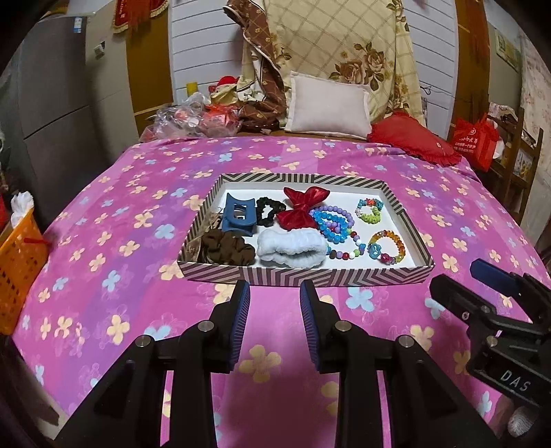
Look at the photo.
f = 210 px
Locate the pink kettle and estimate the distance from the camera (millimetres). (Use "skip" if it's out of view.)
skip

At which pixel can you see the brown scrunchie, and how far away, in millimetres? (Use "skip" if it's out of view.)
(226, 252), 253 millimeters

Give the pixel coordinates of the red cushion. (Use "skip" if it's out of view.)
(413, 141)

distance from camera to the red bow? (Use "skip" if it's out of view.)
approximately 340 millimeters

